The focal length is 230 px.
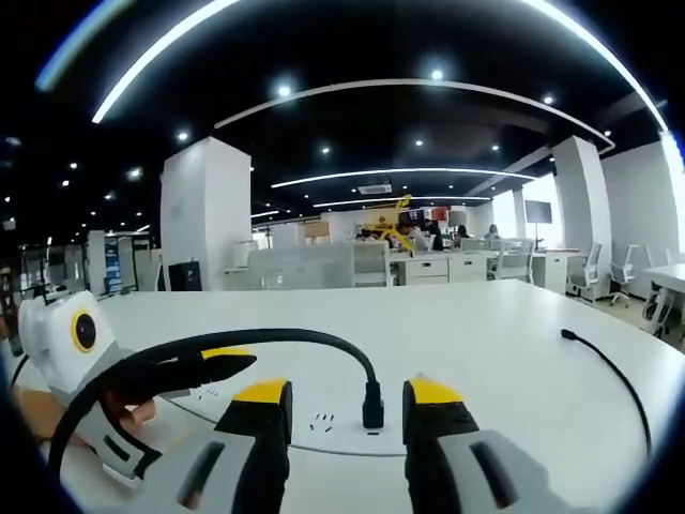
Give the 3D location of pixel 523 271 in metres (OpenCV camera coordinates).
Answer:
(1.857, -0.014, 1.829)

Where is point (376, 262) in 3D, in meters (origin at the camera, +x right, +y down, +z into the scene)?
(0.279, -0.090, 2.061)

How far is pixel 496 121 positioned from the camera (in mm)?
2411

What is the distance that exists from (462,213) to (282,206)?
4321 millimetres

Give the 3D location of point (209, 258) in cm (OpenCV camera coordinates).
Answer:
(-163.7, -17.1, 237.0)

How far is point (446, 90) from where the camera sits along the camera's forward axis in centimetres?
199.3

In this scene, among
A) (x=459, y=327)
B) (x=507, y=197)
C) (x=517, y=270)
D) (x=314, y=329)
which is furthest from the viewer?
(x=507, y=197)

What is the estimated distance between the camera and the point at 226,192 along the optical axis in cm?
264.1

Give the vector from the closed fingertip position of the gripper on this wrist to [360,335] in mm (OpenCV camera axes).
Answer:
(12, 48, 234)

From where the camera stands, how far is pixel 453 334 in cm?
32.0

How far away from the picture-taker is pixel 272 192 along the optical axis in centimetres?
520.4

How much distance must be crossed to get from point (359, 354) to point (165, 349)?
0.375 feet

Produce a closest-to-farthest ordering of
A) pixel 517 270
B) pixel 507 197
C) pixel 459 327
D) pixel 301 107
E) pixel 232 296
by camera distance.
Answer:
pixel 459 327
pixel 232 296
pixel 517 270
pixel 301 107
pixel 507 197

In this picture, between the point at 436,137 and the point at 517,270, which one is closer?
the point at 517,270

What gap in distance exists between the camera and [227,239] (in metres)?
2.719

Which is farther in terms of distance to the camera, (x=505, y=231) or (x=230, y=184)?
(x=505, y=231)

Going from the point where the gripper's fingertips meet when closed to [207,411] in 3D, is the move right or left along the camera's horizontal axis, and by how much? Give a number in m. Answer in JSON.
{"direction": "left", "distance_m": 0.148}

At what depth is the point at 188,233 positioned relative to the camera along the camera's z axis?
234.0 centimetres

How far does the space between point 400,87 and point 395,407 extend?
3.182 metres

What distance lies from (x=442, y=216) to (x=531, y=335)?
5.814 metres

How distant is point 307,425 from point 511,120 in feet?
13.873

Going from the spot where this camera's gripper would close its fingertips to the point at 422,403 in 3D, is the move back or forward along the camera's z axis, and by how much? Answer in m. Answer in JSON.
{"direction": "back", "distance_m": 0.044}

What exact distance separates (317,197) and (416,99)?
11.131 ft

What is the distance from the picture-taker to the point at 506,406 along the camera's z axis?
0.140 metres

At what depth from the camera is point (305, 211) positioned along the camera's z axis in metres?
5.342

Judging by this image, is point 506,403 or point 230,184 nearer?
point 506,403

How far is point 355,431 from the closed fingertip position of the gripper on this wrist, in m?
0.076
